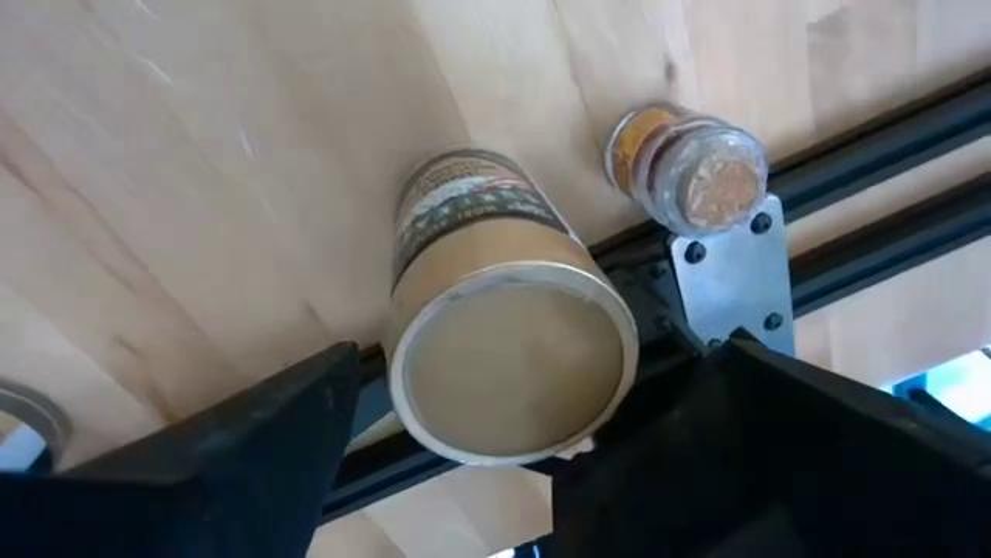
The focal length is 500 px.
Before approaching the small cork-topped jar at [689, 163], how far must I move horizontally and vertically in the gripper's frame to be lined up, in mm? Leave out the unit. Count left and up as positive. [-53, 33]
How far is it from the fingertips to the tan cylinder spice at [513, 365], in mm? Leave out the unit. 9
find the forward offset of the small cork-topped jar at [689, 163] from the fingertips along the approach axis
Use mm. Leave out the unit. 69
